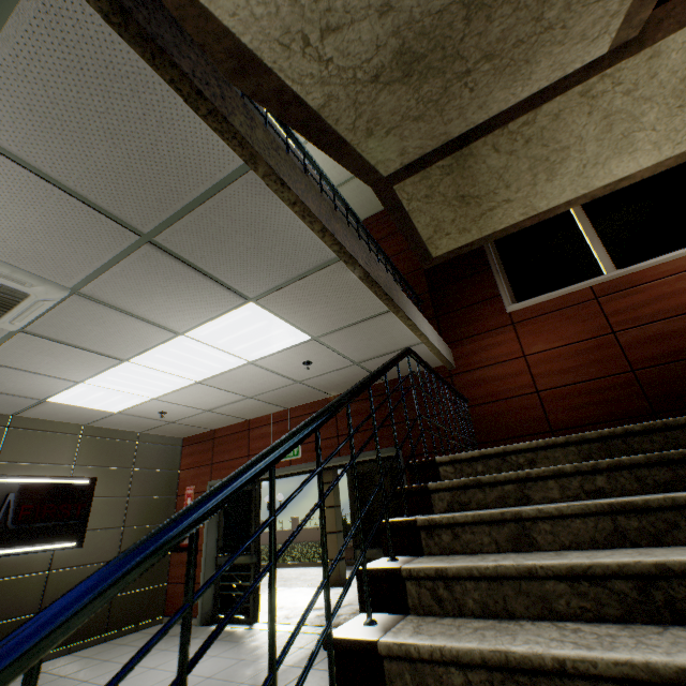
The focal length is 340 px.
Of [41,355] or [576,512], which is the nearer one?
[576,512]

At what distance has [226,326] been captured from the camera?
11.6 ft

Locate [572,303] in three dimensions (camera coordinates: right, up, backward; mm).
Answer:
(3022, 514, -4508)

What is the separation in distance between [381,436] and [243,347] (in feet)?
8.38

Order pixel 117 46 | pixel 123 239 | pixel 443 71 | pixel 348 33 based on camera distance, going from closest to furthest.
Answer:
pixel 117 46 → pixel 348 33 → pixel 123 239 → pixel 443 71

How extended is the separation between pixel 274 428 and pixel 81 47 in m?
5.73

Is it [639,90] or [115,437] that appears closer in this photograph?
[639,90]

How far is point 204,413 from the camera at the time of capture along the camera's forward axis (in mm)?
6133

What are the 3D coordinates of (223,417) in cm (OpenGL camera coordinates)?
(-226, -141, -649)

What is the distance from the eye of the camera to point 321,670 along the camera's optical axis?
3.63 m

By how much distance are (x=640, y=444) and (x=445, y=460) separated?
1.08 meters

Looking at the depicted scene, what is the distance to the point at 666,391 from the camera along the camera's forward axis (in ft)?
12.3

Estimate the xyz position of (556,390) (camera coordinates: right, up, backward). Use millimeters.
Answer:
(2662, -594, -4270)

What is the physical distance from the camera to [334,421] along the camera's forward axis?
5777 mm

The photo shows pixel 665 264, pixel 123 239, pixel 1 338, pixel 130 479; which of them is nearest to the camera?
pixel 123 239

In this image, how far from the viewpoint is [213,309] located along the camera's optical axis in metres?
3.23

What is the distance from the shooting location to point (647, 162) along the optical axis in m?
4.34

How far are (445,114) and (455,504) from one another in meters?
3.31

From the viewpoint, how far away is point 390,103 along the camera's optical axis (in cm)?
273

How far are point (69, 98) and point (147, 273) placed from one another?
130cm

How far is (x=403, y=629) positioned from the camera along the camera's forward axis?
4.19 feet

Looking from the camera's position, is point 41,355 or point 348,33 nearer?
point 348,33

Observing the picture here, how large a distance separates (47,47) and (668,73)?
5096mm
